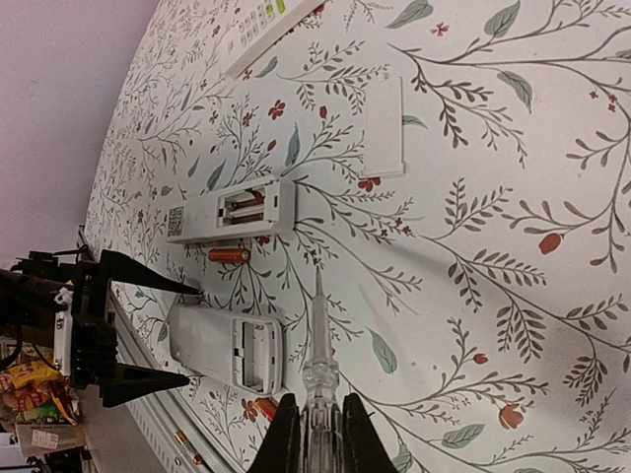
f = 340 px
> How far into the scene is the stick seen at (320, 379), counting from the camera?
Approx. 9.0 cm
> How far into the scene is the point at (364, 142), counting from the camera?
Approx. 19.0 cm
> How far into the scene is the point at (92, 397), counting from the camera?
Approx. 51.6 cm
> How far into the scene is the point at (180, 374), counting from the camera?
Approx. 26.3 cm
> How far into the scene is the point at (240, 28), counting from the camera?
Approx. 27.1 cm
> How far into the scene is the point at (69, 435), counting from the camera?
Approx. 56.4 cm
